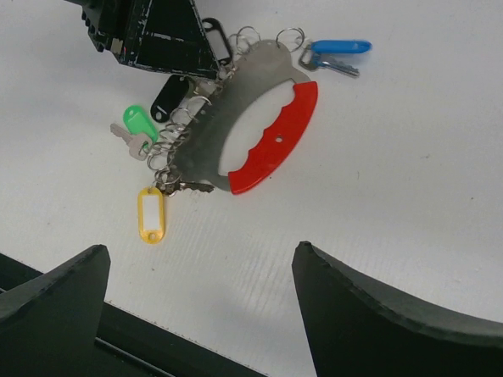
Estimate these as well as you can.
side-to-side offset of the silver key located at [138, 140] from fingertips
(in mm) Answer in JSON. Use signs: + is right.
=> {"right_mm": -59}
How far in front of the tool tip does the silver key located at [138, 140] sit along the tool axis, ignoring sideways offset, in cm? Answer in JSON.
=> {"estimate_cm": 18.5}
